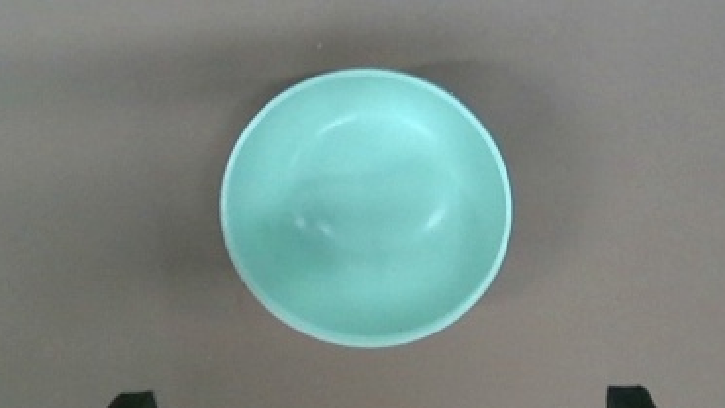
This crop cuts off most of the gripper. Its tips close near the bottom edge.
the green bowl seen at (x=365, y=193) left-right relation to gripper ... Left.
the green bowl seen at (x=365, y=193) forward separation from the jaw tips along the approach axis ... 22.6 centimeters.
